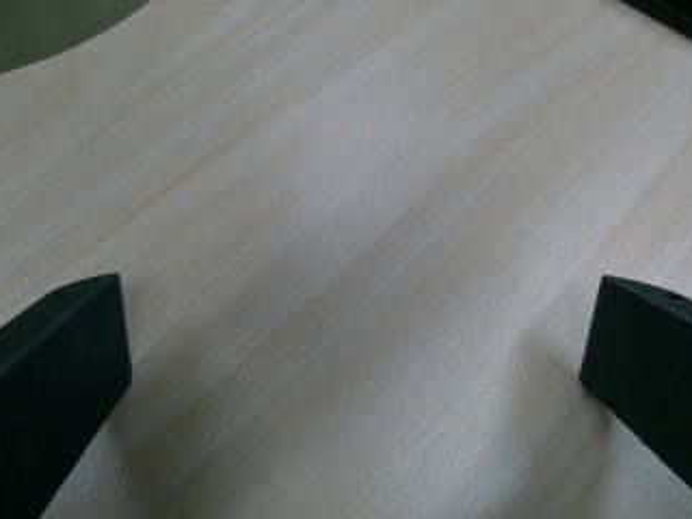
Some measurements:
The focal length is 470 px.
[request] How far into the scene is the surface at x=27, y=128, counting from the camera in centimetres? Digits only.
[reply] 12.1
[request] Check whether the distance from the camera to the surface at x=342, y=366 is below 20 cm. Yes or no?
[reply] yes
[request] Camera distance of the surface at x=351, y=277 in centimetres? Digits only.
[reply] 10.7
